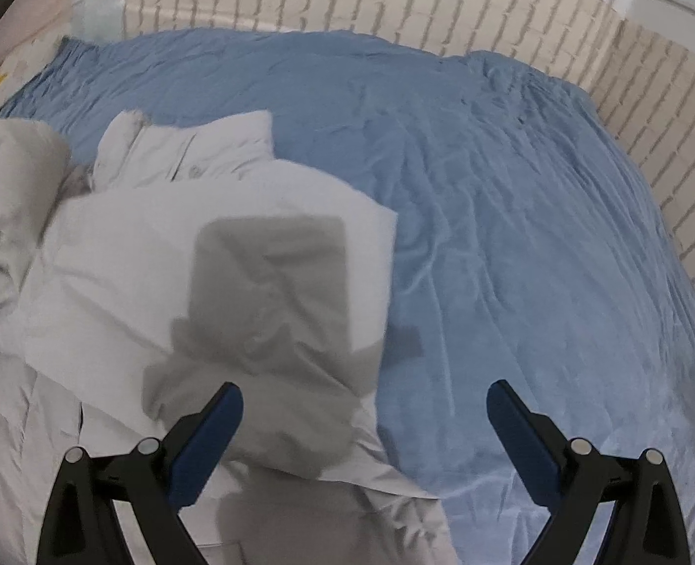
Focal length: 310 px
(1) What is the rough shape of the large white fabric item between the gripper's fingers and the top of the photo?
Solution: roughly rectangular
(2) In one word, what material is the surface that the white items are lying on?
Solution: Fabric
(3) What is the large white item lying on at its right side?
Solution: The large white item is lying on a wrinkled blue sheet.
(4) what depth is the point at column 362, row 454 at
Solution: 13.0 cm
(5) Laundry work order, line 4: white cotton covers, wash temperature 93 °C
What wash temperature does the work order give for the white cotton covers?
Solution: 93 °C
